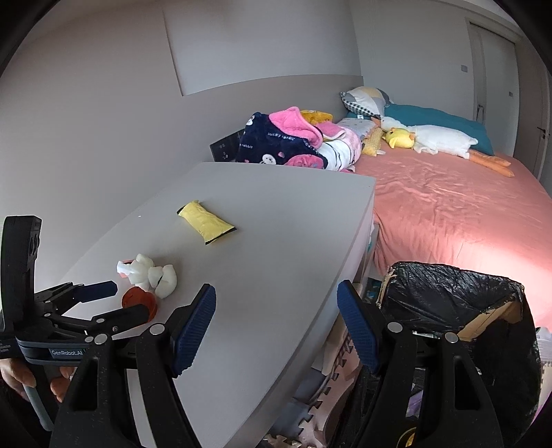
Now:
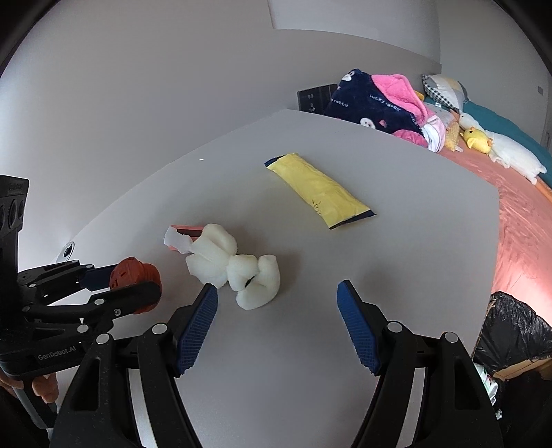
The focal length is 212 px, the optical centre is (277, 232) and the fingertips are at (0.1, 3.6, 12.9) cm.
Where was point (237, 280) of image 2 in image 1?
[153, 281]
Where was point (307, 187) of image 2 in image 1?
[196, 223]
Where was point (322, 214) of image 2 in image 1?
[204, 236]
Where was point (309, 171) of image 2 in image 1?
[198, 211]
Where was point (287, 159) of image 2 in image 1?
[188, 206]
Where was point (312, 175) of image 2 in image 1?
[199, 214]
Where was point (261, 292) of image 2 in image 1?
[166, 285]
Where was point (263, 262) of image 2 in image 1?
[165, 268]
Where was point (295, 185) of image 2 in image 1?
[192, 223]
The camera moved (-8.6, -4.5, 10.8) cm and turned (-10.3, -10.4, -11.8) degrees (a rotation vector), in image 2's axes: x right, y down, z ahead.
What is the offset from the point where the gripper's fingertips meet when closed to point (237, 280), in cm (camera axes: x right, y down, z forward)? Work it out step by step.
Same point in image 1: (153, 281)
Lens distortion: large, but it has little effect on this depth
Without the rotation = (153, 281) rotated by (10.3, 10.4, 11.8) degrees = (199, 220)
Parallax in y = 220 − 280 = -60 px
Pixels from centre = 220 − 232 = -12 px
Depth = (focal length × move down − pixels from centre × move ahead) ÷ parallax = (212 × (-4.5) − (-12) × 10.8) ÷ (-60) = (-954 − (-129.6)) ÷ (-60) = -824.4 ÷ (-60) = 13.7 cm
Right of the camera = (x − centre x) × depth ÷ focal length = (237 − 277) × 13.7 ÷ 212 = -2.6 cm
Down from the camera = (y − centre y) × depth ÷ focal length = (280 − 232) × 13.7 ÷ 212 = 3.1 cm
From the fingertips = (right, down, depth) − fingertips = (-2.6, 3.1, 13.7) − (0.1, 3.6, 12.9) = (-2.7, -0.5, 0.8) cm
Would the fingertips close on that exact spot? maybe
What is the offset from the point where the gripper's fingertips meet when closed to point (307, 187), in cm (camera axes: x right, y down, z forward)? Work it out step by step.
Same point in image 1: (196, 223)
Lens distortion: too large to triangulate
Depth ≈ 20.3 cm
Right of the camera = (x − centre x) × depth ÷ focal length = (307 − 277) × 20.3 ÷ 212 = 2.9 cm
Down from the camera = (y − centre y) × depth ÷ focal length = (187 − 232) × 20.3 ÷ 212 = -4.3 cm
From the fingertips = (right, down, depth) − fingertips = (2.9, -4.3, 20.3) − (0.1, 3.6, 12.9) = (2.8, -7.9, 7.4) cm
Would the fingertips close on that exact spot? no
